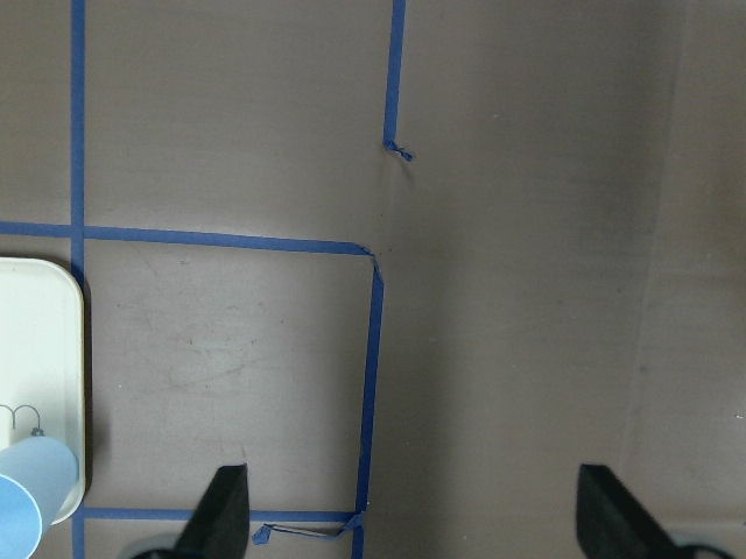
<question>whats the distance to the light-blue IKEA cup from the gripper fingers
Answer in m. Reply in plain English.</question>
<answer>The gap from the gripper tips to the light-blue IKEA cup is around 0.363 m.</answer>
